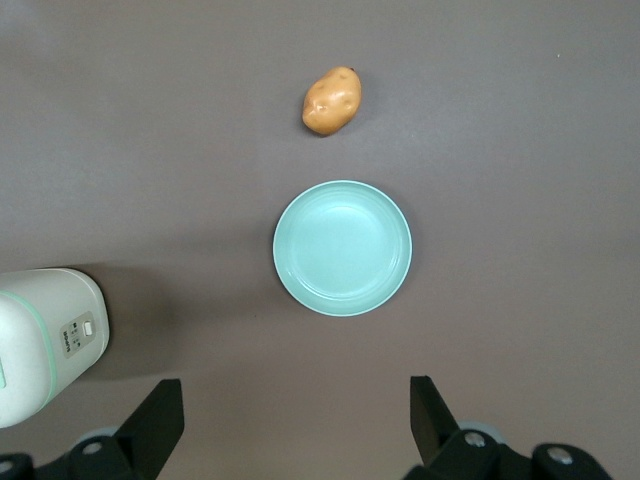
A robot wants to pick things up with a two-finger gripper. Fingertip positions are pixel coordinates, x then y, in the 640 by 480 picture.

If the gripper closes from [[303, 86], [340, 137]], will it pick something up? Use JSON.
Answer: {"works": true}

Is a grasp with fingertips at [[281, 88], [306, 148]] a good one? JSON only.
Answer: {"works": false, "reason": "misses"}

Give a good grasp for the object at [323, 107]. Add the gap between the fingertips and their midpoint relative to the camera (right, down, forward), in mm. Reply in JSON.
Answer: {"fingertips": [[312, 77], [351, 129]], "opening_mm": 87, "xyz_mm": [11, -187, 525]}

